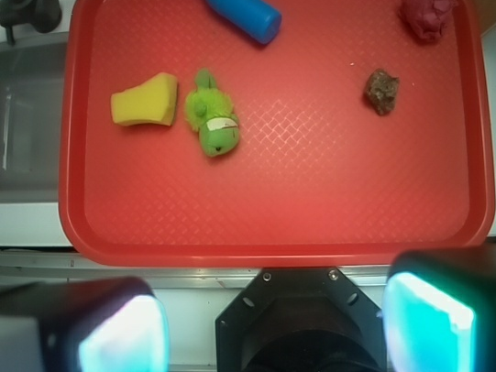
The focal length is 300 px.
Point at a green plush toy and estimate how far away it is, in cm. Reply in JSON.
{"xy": [213, 115], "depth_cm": 26.2}
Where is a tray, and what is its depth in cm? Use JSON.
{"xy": [320, 202], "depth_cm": 29.1}
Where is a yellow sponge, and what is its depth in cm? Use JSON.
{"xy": [144, 99], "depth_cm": 27.8}
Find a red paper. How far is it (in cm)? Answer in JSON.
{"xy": [425, 10], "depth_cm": 26.9}
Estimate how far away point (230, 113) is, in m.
0.27
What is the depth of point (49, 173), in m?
0.29
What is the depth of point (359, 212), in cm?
29.1
